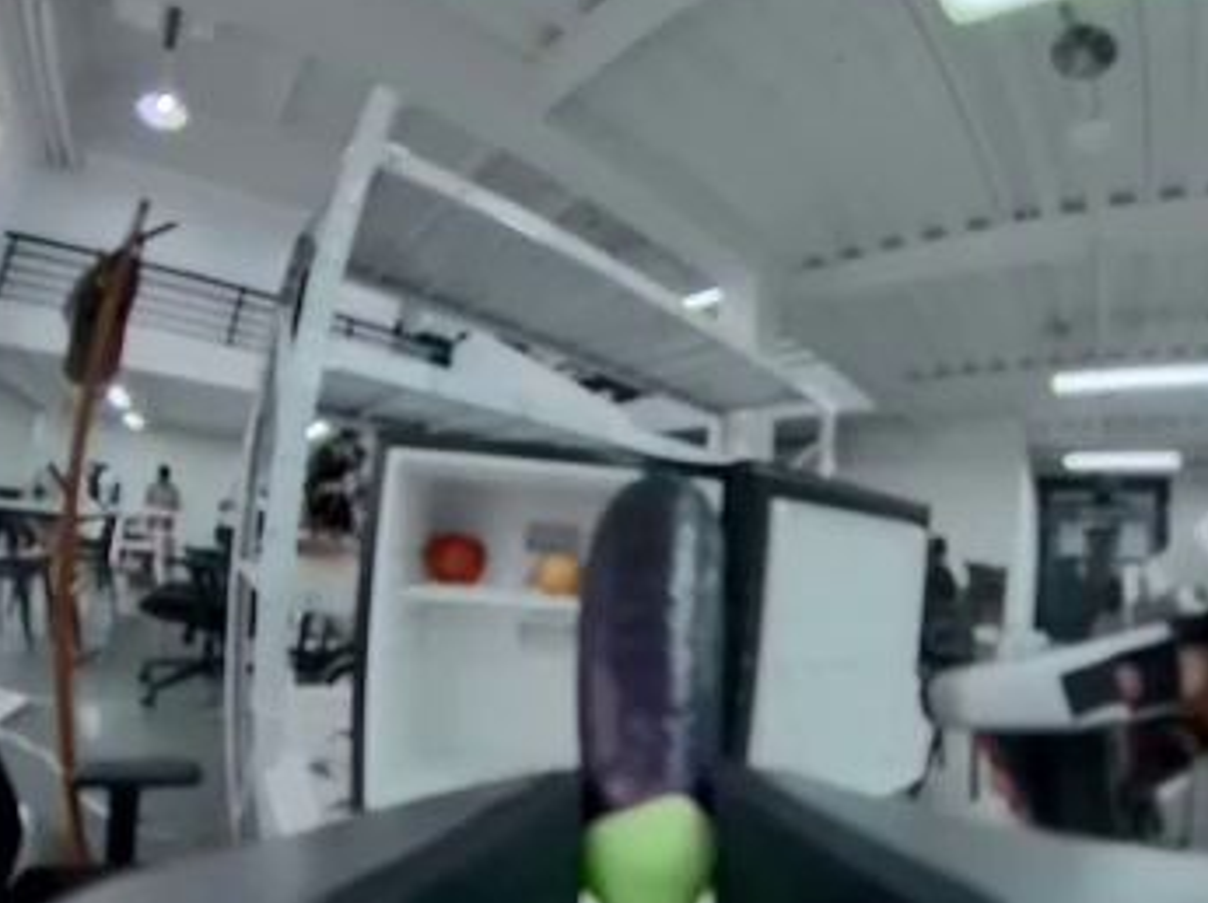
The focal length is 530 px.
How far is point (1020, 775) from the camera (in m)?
0.195
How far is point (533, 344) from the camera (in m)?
1.834
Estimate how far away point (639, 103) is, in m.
1.831
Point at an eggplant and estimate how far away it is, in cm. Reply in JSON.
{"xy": [639, 824], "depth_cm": 10.4}
